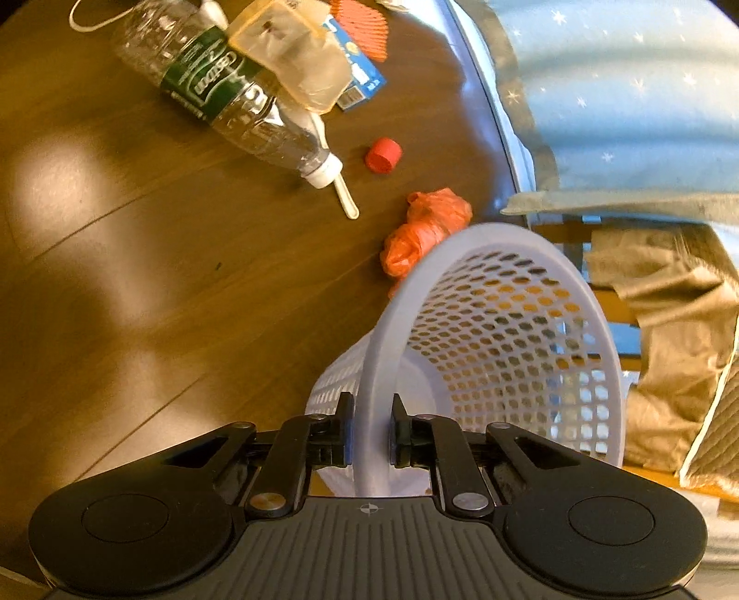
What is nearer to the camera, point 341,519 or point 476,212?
point 341,519

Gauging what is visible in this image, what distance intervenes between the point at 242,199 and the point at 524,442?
255 mm

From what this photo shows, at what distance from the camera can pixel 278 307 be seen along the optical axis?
10.98 inches

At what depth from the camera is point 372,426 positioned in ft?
0.346

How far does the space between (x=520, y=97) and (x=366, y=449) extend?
0.669m

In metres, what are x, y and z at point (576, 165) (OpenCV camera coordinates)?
(0.434, -0.307, 0.564)

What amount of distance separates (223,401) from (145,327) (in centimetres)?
8.3

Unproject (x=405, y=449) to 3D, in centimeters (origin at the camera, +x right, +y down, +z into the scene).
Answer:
(1.1, 3.8, 9.1)

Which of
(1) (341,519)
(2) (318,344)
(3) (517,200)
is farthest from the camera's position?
(3) (517,200)

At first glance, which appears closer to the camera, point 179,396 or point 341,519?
point 341,519

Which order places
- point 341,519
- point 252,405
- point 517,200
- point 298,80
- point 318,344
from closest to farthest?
point 341,519 < point 298,80 < point 252,405 < point 318,344 < point 517,200

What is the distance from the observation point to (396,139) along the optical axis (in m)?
0.382

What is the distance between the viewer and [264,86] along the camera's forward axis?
0.631 ft

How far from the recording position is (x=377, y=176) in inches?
14.13

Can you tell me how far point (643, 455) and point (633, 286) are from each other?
33.5 cm

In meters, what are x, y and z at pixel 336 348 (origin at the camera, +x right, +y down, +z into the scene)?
(-0.027, 0.032, 0.323)

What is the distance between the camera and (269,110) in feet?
0.679

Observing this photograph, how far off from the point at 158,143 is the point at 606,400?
0.381 meters

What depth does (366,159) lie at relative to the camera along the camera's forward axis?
34.2cm

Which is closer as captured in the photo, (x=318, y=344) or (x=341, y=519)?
(x=341, y=519)

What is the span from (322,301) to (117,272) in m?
0.179

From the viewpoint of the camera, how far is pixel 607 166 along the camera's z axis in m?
0.518

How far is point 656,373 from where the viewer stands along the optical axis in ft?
1.038
